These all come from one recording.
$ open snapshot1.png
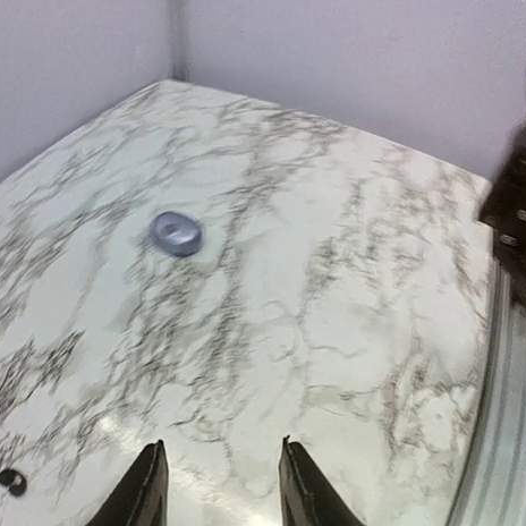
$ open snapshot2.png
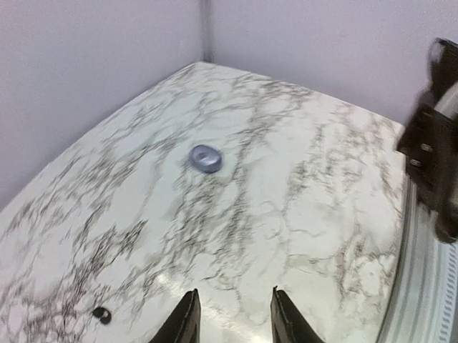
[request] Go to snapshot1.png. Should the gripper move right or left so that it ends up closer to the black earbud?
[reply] Left.
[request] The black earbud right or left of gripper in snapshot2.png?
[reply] Left.
